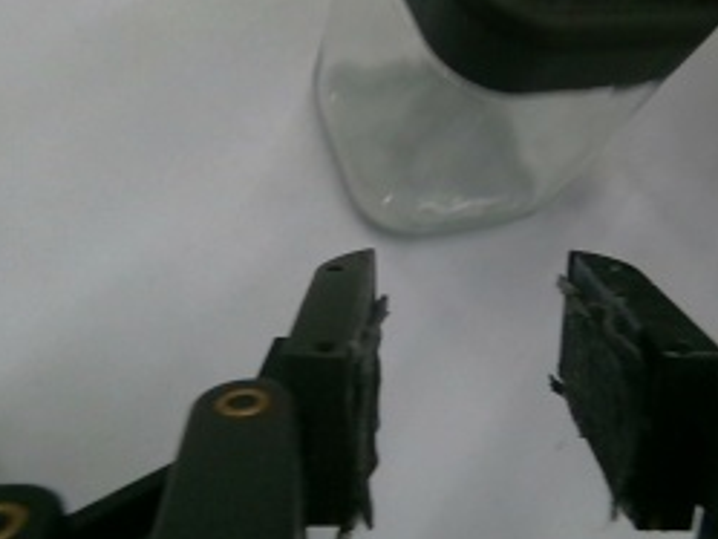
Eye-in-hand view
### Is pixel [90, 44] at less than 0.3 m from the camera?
yes

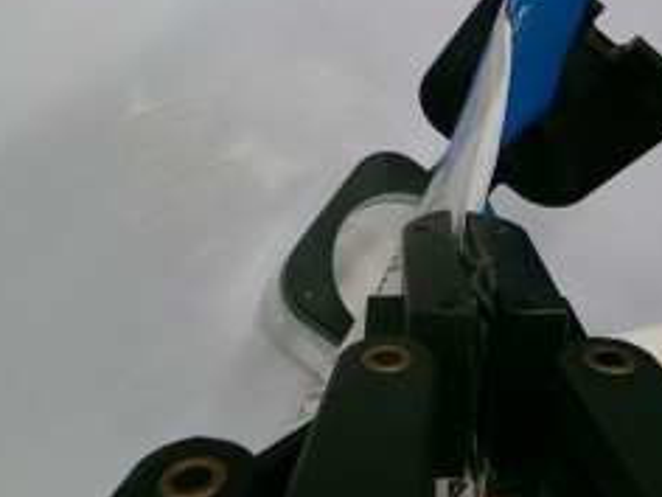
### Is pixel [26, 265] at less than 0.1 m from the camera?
no

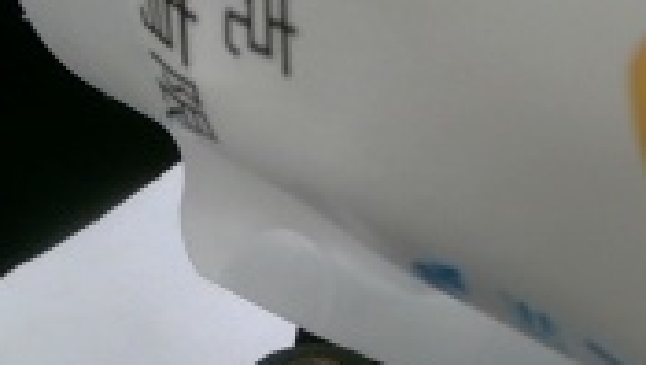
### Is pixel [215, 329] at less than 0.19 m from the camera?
no

